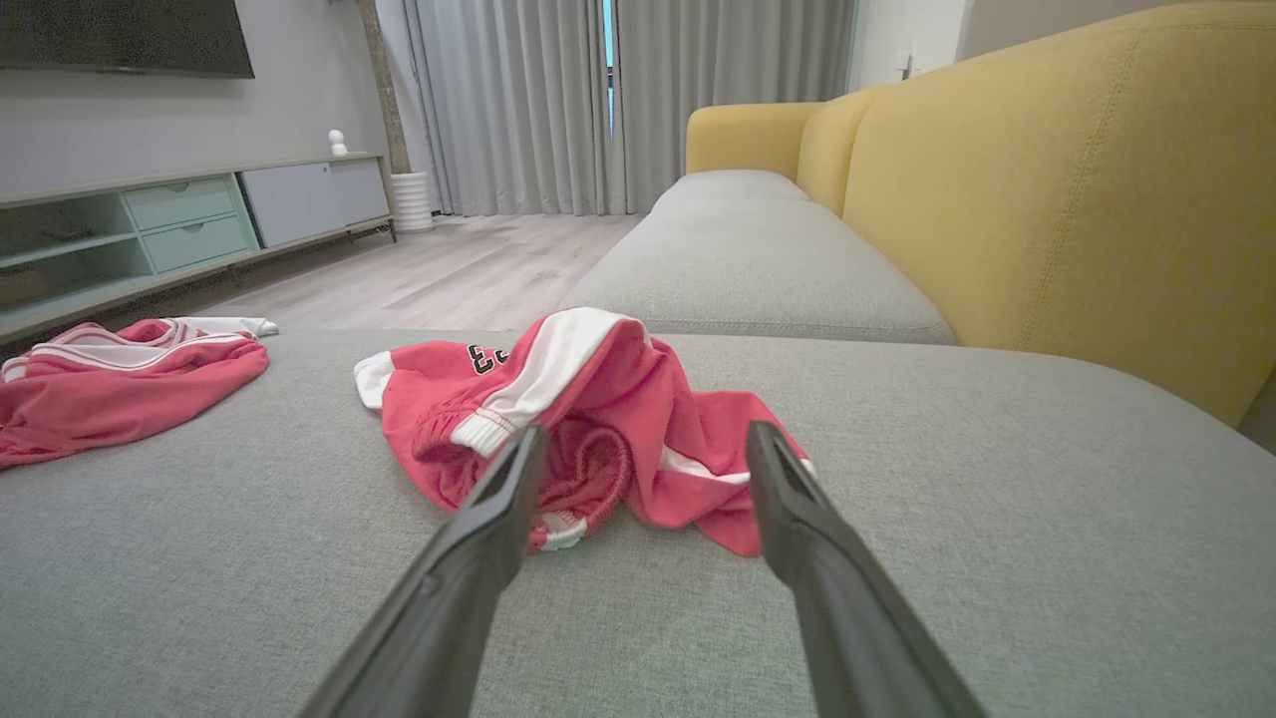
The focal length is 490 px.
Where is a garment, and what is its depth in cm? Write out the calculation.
Location: (586, 380)
Edge pixels: (561, 547), (567, 310)
Apparent span = sqrt((567 - 561)**2 + (547 - 310)**2) = 237 px
Physical span ~ 10.7 cm
Depth = focal length * physical span / apparent span = 490 * 10.7 / 237 = 22.1 cm
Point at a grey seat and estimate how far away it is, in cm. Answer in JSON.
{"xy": [1057, 502], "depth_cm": 25.5}
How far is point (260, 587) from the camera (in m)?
0.226
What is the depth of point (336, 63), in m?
2.788
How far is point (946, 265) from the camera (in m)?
0.712
